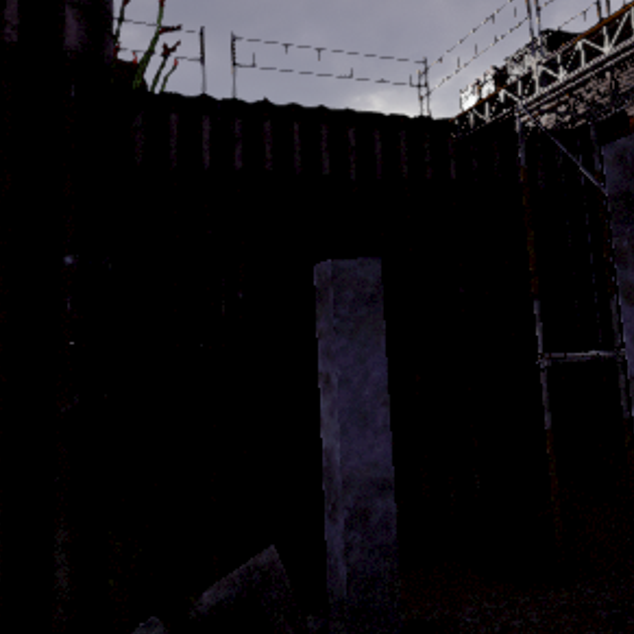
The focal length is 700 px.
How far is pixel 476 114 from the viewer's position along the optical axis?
490 inches

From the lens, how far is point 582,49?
29.6ft

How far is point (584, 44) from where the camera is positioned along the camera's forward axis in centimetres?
938

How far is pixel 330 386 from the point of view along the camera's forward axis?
7.94 metres

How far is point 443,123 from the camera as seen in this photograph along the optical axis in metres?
12.6
